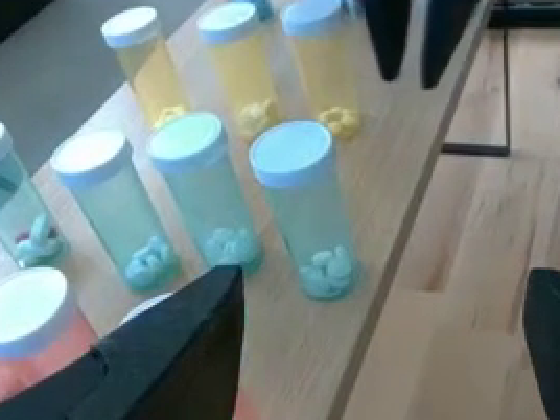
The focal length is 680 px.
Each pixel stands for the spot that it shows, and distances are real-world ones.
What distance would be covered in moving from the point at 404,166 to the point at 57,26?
308.5cm

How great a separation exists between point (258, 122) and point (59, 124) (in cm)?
221.6

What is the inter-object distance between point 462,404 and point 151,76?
0.229m

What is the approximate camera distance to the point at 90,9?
313.4 centimetres

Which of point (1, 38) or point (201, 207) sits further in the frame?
point (1, 38)

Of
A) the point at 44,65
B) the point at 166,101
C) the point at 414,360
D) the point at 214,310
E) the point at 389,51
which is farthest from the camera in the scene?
the point at 44,65

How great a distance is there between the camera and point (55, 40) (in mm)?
2955

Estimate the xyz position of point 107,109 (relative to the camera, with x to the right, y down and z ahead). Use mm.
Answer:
(-95, -56, 386)

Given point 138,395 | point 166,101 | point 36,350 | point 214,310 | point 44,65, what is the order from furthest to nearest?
1. point 44,65
2. point 166,101
3. point 36,350
4. point 214,310
5. point 138,395

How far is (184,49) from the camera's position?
1.371 feet

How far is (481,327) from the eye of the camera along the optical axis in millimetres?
383

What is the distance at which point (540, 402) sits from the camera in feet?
1.115

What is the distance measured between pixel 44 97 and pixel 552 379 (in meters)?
2.676

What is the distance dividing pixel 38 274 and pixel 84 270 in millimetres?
91

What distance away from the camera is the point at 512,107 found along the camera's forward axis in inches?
20.81

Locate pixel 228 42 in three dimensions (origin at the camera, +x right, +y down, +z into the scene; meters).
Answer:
(-0.021, -0.072, 0.291)

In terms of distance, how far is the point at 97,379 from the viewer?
70 mm

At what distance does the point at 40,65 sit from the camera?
2.799 meters

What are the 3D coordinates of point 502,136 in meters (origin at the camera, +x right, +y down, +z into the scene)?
(0.171, -0.056, 0.504)

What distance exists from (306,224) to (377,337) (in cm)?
20.0

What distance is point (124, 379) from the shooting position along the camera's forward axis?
0.070 meters

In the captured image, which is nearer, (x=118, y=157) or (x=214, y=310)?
(x=214, y=310)

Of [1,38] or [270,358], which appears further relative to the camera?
[1,38]
